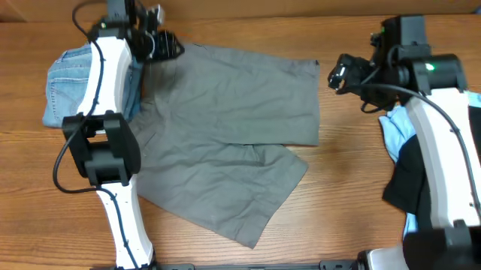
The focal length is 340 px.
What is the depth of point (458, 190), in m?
0.413
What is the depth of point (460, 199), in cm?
40.9
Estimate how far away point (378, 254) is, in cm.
64.6
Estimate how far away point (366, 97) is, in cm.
64.0
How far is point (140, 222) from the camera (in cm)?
67.2
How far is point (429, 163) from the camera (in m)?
0.460
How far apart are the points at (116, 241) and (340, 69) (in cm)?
53.1
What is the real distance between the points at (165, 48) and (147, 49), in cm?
4.5
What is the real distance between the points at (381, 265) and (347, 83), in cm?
34.3
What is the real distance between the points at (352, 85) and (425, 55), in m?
0.140
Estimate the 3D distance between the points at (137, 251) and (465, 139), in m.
0.571
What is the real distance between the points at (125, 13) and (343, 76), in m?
0.463
